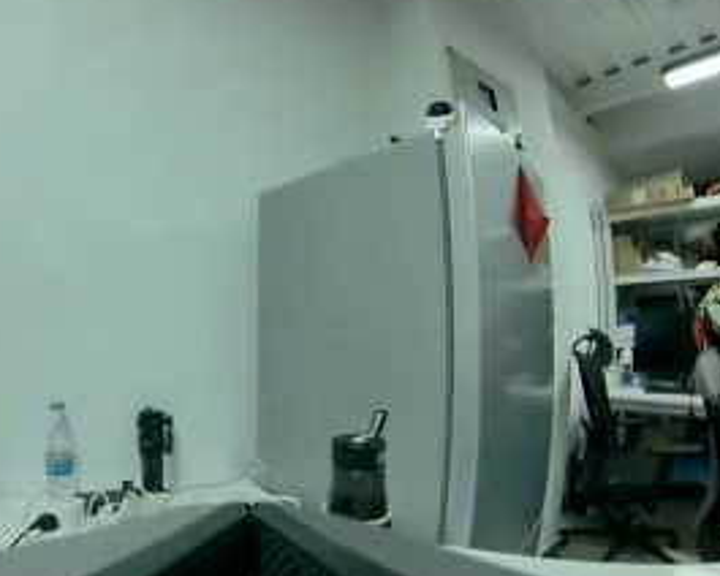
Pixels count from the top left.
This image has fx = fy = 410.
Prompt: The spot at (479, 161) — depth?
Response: About 692mm

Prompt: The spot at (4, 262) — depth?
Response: About 677mm

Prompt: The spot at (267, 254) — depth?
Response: About 970mm

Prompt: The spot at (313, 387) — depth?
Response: About 848mm

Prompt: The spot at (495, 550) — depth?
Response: About 707mm

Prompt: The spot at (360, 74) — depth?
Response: About 1435mm

